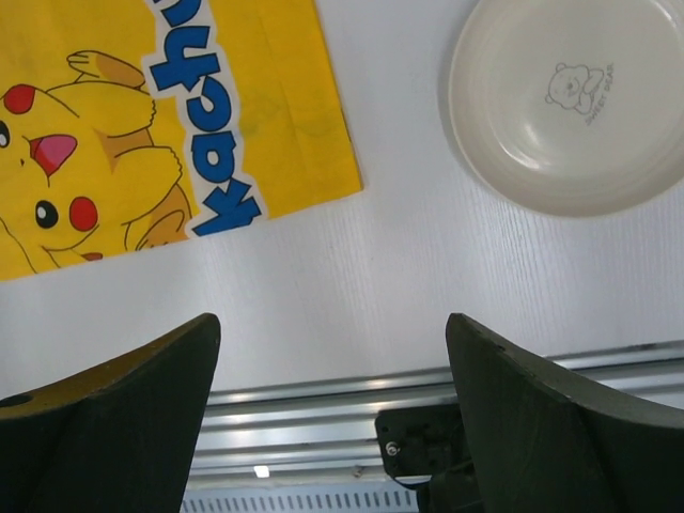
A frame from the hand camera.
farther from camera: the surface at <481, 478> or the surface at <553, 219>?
The surface at <553, 219>.
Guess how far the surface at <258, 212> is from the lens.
0.391 m.
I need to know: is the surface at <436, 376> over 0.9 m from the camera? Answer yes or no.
No.
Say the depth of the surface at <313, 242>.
0.390 m.
